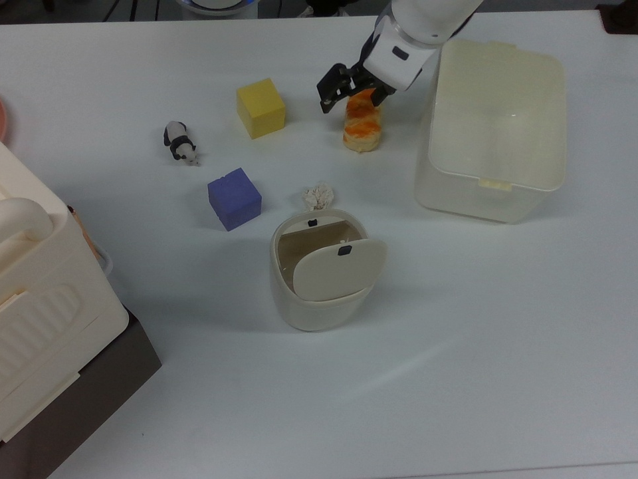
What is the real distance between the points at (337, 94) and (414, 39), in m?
0.165
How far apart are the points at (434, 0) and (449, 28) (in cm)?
5.6
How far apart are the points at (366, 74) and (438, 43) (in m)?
0.123
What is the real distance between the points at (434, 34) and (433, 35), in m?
0.001
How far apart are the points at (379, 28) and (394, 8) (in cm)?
3.3
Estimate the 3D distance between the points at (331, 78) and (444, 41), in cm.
16.7
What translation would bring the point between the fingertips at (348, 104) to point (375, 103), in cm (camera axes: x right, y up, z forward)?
4.5, 0.3, 0.8
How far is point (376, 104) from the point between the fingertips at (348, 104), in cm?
4.7
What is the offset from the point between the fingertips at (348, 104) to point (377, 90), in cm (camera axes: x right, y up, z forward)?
4.5, 2.1, -0.1
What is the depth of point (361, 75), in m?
0.833
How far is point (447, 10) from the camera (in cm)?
68.0
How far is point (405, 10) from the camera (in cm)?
71.6
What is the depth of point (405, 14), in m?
0.717
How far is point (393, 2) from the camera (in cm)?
73.8
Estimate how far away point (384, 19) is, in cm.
74.6
